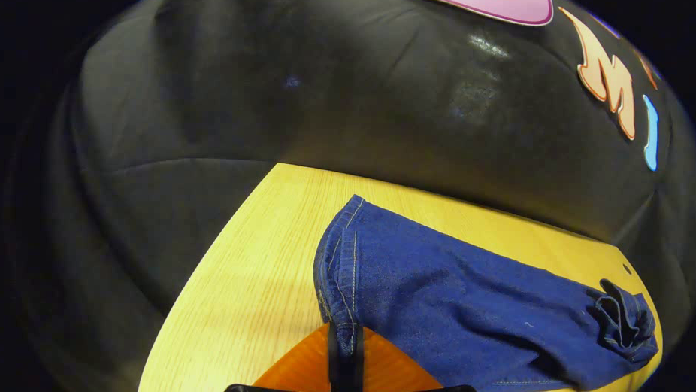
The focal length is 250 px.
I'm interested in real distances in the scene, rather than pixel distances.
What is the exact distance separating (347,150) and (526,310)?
12.73 inches

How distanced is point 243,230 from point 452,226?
25.8cm

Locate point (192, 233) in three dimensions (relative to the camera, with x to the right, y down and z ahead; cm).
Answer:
(-26.6, 6.2, 34.4)

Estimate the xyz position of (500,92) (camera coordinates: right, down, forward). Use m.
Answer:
(0.201, -0.170, 0.251)

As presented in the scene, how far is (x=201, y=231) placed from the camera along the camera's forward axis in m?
0.348

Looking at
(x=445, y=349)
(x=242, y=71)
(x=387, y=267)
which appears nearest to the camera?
(x=445, y=349)

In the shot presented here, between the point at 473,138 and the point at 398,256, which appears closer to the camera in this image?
the point at 398,256

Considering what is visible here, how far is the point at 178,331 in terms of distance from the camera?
0.110 m

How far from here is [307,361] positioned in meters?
0.080

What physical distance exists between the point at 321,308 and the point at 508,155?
13.84 inches

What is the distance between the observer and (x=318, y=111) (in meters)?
0.309

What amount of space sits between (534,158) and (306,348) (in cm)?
41.6

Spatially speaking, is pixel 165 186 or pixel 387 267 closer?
pixel 387 267

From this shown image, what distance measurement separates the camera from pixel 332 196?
30.9cm

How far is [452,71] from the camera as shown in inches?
9.81

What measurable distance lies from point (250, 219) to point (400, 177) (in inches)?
9.25

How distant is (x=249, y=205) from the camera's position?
268 mm

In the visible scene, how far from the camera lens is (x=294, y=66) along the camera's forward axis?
0.264m

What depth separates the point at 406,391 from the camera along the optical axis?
0.189ft

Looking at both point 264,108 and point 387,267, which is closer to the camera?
point 387,267

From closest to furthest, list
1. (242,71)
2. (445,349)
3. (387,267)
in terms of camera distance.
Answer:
(445,349) → (387,267) → (242,71)

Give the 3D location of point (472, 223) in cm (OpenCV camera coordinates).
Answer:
(18.4, 4.0, 31.9)

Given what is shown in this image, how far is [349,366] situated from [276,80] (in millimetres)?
340
